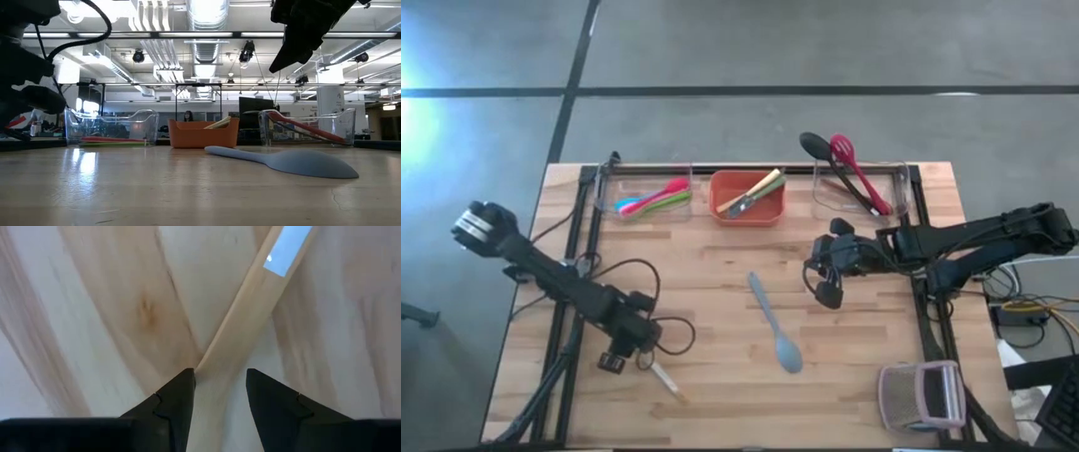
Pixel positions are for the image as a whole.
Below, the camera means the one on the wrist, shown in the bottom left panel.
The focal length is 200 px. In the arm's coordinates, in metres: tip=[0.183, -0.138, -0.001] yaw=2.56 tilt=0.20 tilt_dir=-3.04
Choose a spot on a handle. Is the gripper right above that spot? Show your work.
Handle: at (244, 333)
Going straight down, the gripper lands at: (220, 375)
Error right in the picture ≈ 0.012 m
Error up in the picture ≈ 0.023 m
Picture right, in the arm's axes = (cos(yaw), sin(yaw)) = (cos(2.56), sin(2.56)) = (-0.836, 0.549)
Picture up, in the arm's axes = (-sin(yaw), cos(yaw)) = (-0.549, -0.836)
Move = error right × picture right + error up × picture up = 0.012 × (-0.836, 0.549) + 0.023 × (-0.549, -0.836) = (-0.023, -0.013) m
Goal = tip + move = (0.183, -0.138) + (-0.023, -0.013) = (0.160, -0.151) m
Length of the move = √((-0.023)² + (-0.013)²) = 0.026 m
Lined up (within 0.02 m)? 0.026 ≥ 0.02, so no
